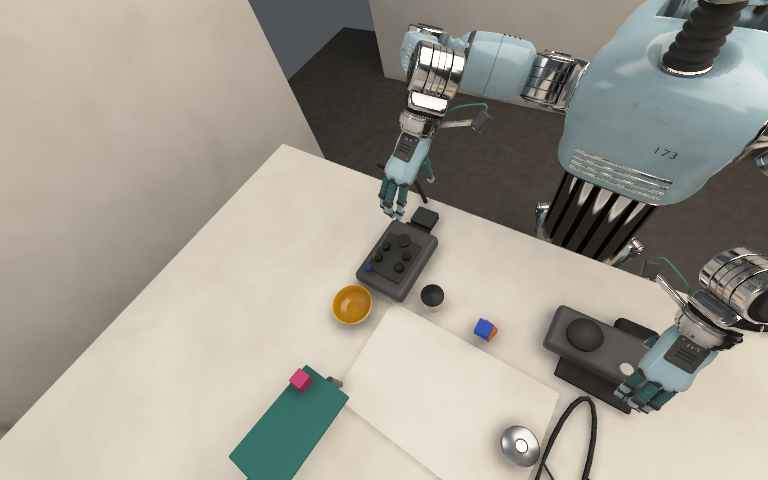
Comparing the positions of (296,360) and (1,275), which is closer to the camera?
(296,360)

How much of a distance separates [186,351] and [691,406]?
123.6 centimetres

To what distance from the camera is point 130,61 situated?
46.82 inches

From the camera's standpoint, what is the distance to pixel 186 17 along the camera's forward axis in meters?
1.280

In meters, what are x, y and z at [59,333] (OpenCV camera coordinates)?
(-1.346, 0.388, 1.338)

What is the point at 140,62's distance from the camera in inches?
47.82

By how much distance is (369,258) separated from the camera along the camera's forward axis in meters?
0.929

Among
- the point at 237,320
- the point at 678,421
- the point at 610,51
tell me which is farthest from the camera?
the point at 237,320

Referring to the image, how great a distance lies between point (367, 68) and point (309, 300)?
8.344 feet

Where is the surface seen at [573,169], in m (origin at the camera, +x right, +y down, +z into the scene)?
(0.443, -0.165, 0.754)

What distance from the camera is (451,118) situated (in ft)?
7.602

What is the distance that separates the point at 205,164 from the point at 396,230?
1149mm

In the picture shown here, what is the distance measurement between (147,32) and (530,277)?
157.3cm

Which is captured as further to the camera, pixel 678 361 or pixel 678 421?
pixel 678 421

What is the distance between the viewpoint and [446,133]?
7.384ft

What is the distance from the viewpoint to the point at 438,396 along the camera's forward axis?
0.751m

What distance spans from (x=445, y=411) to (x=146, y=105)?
1526mm

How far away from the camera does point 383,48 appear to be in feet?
8.207

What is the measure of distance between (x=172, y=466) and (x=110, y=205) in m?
1.053

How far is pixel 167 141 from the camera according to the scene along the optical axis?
54.96 inches

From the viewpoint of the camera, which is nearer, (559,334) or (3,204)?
(559,334)

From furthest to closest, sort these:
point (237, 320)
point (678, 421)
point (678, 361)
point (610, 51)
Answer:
1. point (237, 320)
2. point (678, 421)
3. point (610, 51)
4. point (678, 361)

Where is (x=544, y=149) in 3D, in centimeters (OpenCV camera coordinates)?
(100.1, -56.4, 201.3)
